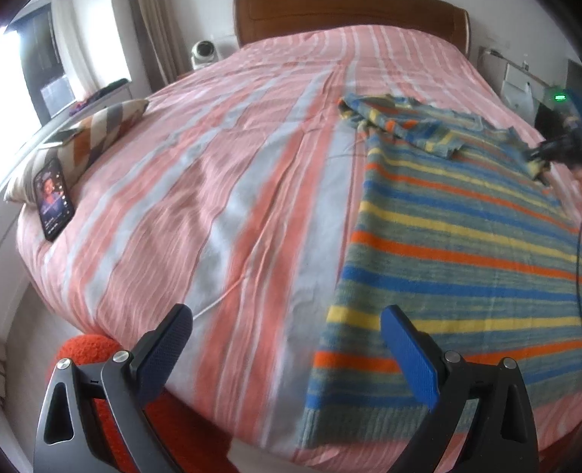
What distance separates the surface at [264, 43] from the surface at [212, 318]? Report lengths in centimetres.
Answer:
181.1 cm
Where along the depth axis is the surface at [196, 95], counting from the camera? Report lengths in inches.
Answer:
19.1 in
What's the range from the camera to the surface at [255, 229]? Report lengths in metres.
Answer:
0.180 m
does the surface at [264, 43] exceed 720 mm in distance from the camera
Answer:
yep
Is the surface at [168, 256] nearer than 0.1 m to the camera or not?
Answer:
nope
